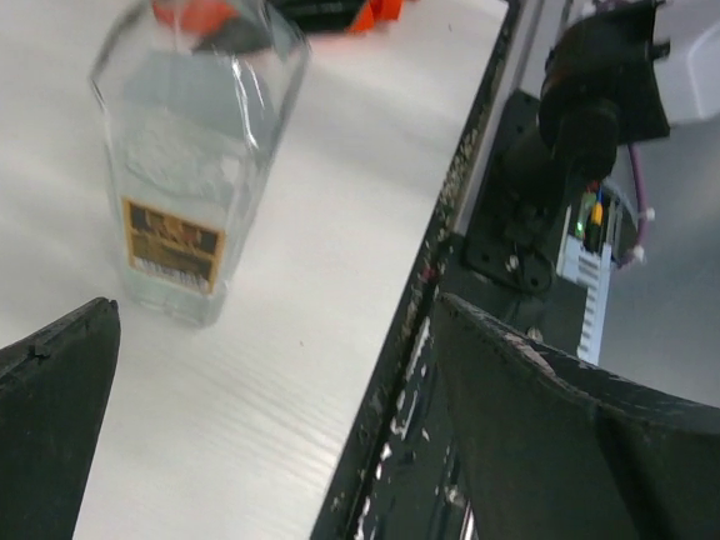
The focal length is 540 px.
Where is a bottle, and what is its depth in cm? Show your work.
Location: (201, 59)
Endpoints: (93, 83), (277, 147)
Size in pixels = √((277 - 93)² + (147 - 83)²) = 195 px
Actual size ≈ 6.3 cm
Distance from the camera = focal length × actual size / size in pixels = 540 × 6.3 / 195 = 17.4 cm
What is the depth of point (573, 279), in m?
0.409
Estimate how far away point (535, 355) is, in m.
0.099
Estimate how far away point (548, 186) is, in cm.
39.6
